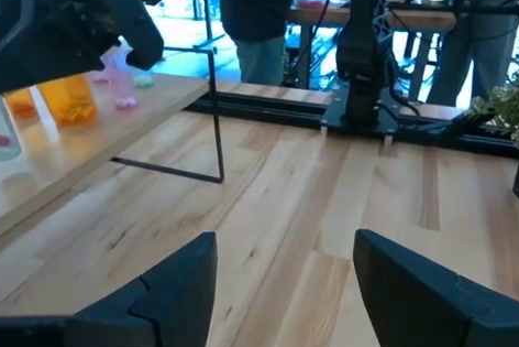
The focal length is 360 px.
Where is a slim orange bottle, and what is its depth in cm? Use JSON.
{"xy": [66, 94], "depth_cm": 29.9}
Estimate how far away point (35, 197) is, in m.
0.24
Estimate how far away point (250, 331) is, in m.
0.31
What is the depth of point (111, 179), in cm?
52.2
